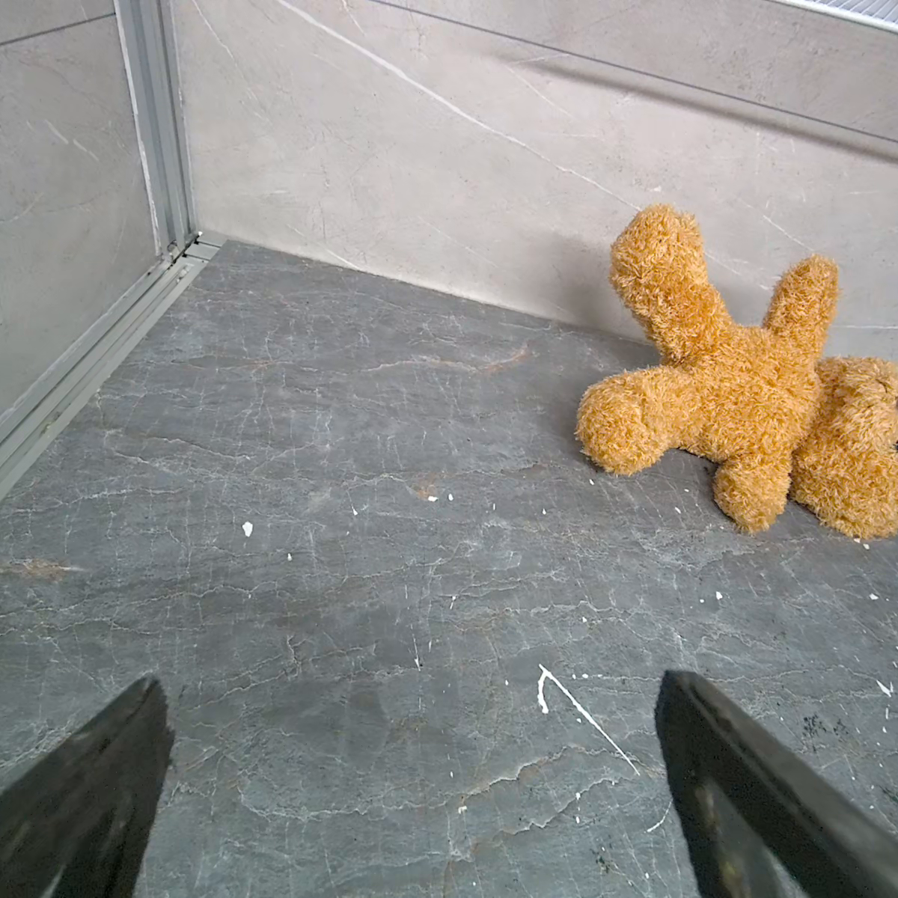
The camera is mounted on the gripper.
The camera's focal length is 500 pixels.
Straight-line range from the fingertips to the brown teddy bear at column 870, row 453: 44 cm.
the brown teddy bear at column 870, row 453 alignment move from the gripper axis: Right 34 cm, then down 10 cm.
